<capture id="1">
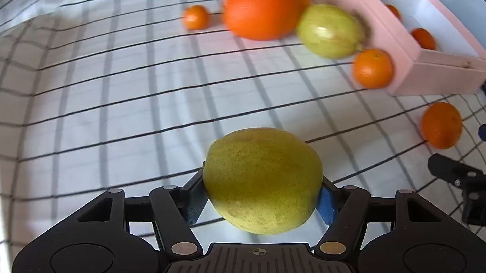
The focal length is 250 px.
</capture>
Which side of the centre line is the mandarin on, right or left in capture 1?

right

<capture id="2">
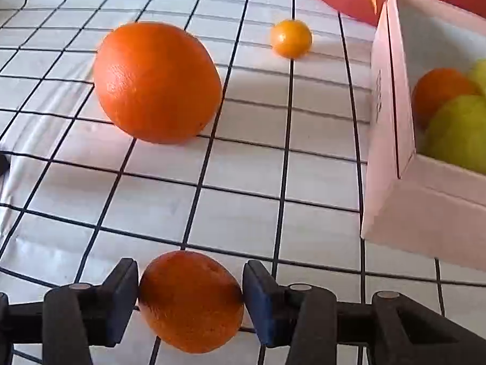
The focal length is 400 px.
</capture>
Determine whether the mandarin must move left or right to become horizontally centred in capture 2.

right

